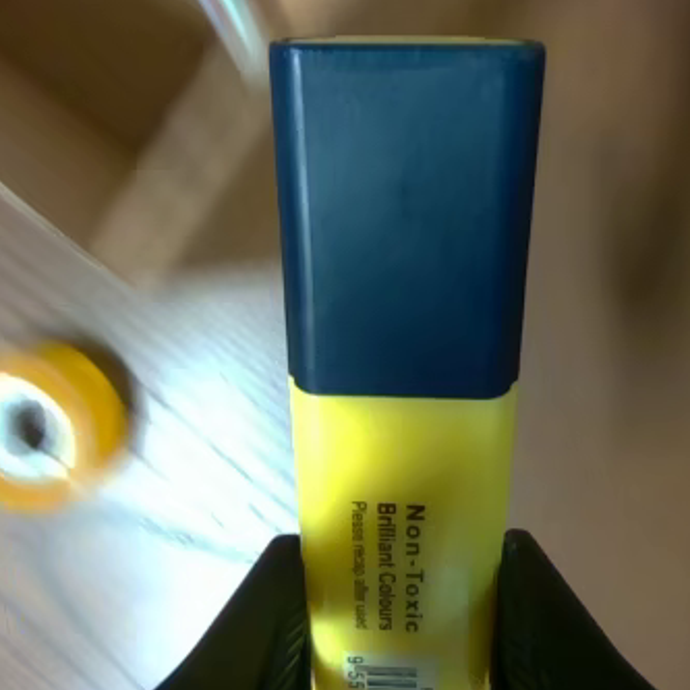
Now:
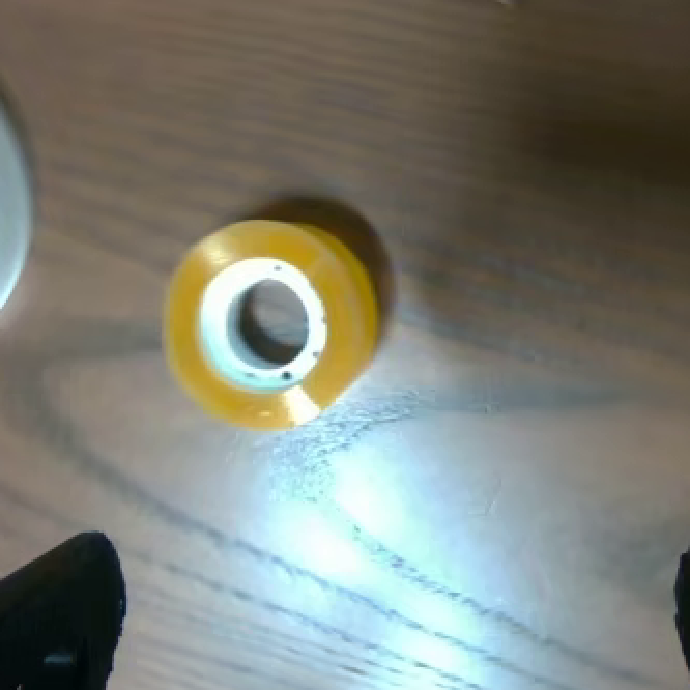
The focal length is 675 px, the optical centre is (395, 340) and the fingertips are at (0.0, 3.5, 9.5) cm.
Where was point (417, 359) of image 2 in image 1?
[136, 482]
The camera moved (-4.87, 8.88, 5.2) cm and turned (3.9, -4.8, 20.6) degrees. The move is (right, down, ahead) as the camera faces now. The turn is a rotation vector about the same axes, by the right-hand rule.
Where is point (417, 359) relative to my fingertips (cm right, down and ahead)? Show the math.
Same point in image 1: (136, 482)
Lens distortion: small
Without the rotation = (136, 482) rotated by (-3.9, 4.8, -20.6) degrees = (267, 598)
Shift in y = 598 - 359 = 239 px
Pixels from centre = 598 - 340 = 258 px
Depth = (focal length * move down - pixels from centre * move ahead) / shift = (675 * 8.88 - 258 * 5.2) / 239 = (5994 - 1341.6) / 239 = 4652.4 / 239 = 19.5 cm
Right of the camera = (x - centre x) * depth / focal length = (417 - 395) * 19.5 / 675 = 0.6 cm
Down from the camera = (y - centre y) * depth / focal length = (359 - 340) * 19.5 / 675 = 0.5 cm
Offset = (right, down, depth) - fingertips = (0.6, 0.5, 19.5) - (0.0, 3.5, 9.5) = (0.6, -3.0, 10.0) cm
If I closed now, would that point be between the fingertips? no
